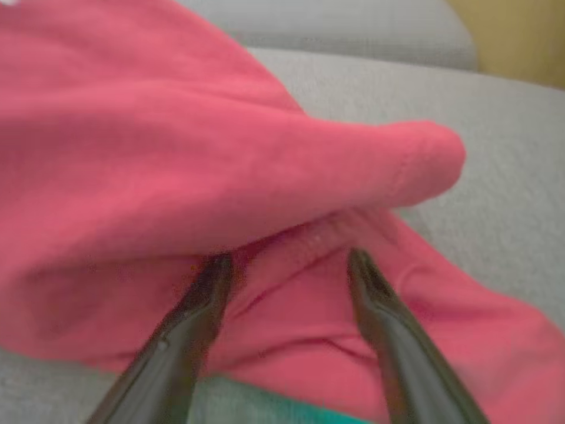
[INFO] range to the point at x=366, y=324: 0.083m
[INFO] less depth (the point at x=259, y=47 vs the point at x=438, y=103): the point at x=438, y=103
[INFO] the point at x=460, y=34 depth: 0.434m
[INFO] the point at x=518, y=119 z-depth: 0.210m
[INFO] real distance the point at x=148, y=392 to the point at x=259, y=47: 0.426m
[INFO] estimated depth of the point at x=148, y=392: 0.057m
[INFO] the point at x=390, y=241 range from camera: 0.115m
